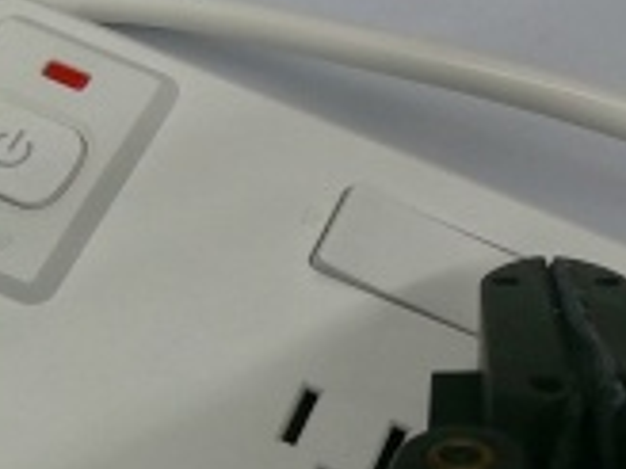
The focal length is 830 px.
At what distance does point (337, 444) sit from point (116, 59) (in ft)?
0.219

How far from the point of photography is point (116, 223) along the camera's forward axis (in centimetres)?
12.5

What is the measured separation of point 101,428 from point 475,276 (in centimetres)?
5.3

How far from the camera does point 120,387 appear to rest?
4.52 inches

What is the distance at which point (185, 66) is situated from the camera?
0.134 m

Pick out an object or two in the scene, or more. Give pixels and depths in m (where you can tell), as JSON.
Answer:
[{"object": "round white cord", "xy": [448, 55]}, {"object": "square switch", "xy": [17, 154], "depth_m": 0.128}]

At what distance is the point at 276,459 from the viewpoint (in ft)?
0.357

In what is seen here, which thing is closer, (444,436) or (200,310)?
(444,436)

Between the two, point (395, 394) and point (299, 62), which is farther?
point (299, 62)

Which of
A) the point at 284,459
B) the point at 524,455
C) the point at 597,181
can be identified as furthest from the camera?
the point at 597,181

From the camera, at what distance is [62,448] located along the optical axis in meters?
0.112

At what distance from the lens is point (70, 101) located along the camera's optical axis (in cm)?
13.1

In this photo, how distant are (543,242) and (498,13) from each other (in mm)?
65

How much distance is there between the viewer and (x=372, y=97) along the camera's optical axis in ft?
0.521

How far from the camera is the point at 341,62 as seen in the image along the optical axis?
148 mm

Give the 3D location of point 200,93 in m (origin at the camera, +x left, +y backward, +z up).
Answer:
(0.016, -0.133, 0.021)

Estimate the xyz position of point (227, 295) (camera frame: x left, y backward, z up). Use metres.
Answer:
(0.011, -0.119, -0.009)

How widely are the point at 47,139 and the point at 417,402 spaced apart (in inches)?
2.51
